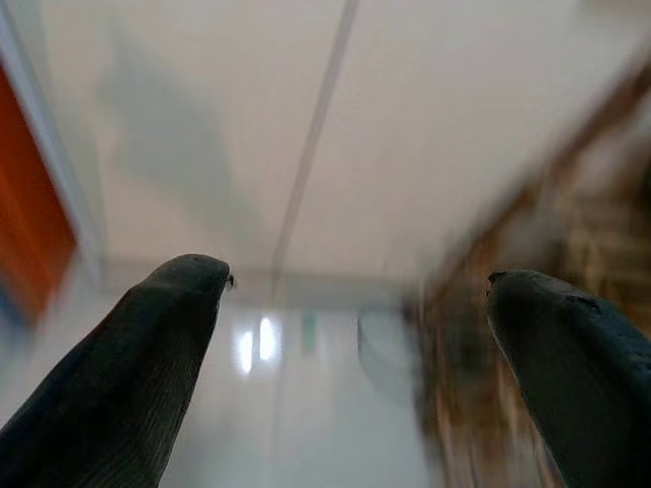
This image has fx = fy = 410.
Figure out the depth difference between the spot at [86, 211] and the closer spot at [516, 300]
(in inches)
18.3 inches
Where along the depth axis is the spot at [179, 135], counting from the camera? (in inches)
18.0 inches
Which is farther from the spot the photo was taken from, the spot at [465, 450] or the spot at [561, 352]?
the spot at [465, 450]
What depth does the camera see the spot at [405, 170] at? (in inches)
20.7 inches
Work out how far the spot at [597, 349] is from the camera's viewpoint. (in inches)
2.5 inches
